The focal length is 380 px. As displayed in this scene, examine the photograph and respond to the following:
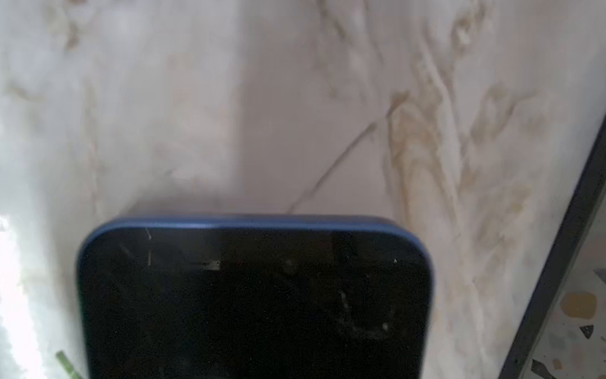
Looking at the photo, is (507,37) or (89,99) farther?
(507,37)

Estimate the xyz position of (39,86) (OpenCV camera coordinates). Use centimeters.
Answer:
(-5.3, -1.9, 7.3)

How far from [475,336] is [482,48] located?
0.309 ft

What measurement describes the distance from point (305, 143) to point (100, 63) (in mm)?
49

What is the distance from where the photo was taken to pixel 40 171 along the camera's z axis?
0.076 m

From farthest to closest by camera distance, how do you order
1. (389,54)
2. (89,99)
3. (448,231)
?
(448,231)
(389,54)
(89,99)

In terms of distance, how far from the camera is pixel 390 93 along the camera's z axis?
4.12 inches

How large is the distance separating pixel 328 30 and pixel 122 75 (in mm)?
47

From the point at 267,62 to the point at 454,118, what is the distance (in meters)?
0.057

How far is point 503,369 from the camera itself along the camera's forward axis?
0.157 m

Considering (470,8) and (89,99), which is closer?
(89,99)

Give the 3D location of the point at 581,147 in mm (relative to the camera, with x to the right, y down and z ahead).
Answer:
(89, -11, 138)

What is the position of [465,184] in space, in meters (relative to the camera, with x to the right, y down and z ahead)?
(0.048, 0.000, 0.124)

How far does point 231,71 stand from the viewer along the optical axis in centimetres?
8.6

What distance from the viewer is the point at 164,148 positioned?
0.277ft

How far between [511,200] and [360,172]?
5.8 centimetres

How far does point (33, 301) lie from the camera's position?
0.081m

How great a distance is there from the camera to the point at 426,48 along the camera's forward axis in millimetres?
106

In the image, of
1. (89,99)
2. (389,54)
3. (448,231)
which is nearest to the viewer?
(89,99)

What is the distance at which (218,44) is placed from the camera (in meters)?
0.084

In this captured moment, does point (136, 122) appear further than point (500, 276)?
No

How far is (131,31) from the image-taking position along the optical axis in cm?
7.7
